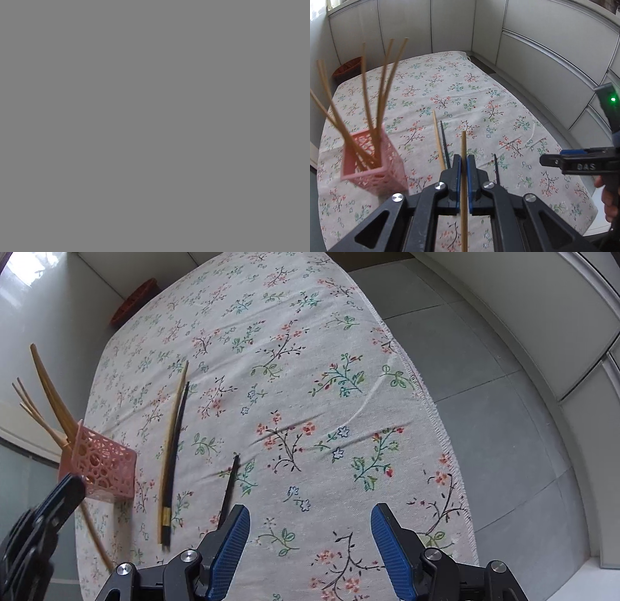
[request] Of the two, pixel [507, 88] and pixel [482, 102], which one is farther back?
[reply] pixel [507, 88]
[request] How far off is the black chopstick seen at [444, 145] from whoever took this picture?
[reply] 26.7 centimeters
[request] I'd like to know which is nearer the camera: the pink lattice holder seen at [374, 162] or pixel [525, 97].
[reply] the pink lattice holder seen at [374, 162]
